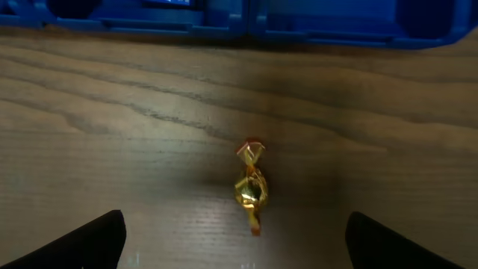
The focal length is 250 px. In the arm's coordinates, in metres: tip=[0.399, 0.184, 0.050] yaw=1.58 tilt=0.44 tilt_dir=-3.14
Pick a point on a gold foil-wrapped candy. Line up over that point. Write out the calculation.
Gold foil-wrapped candy: at (251, 186)
Going straight down, the gripper lands at: (238, 180)
Offset right in the image ~ 0.008 m
Offset up in the image ~ -0.004 m
Image right, in the arm's axes = (cos(yaw), sin(yaw)) = (cos(1.58), sin(1.58)) = (-0.009, 1.000)
Image up, in the arm's axes = (-sin(yaw), cos(yaw)) = (-1.000, -0.009)
Move = offset right * image right + offset up * image up = 0.008 * (-0.009, 1.000) + (-0.004) * (-1.000, -0.009) = (0.004, 0.008) m
New position = tip + move = (0.399, 0.184) + (0.004, 0.008) = (0.403, 0.192) m
Distance to move = sqrt(0.004**2 + 0.008**2) = 0.009 m
Lined up to begin with (within 0.02 m)? 0.009 < 0.02, so yes
